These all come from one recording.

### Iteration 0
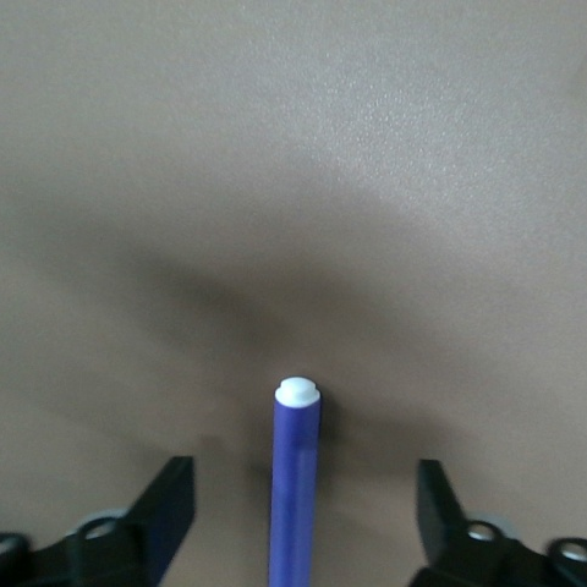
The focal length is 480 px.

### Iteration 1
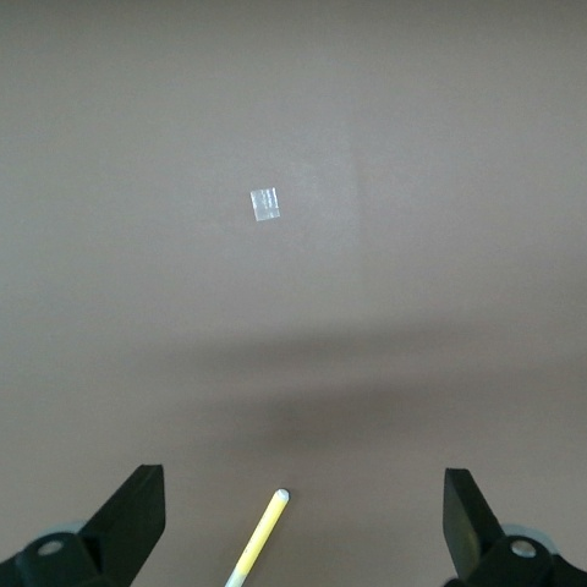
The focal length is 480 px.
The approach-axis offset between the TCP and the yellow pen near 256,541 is 12.2 inches.
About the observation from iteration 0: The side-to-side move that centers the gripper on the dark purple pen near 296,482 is 0.1 inches left.
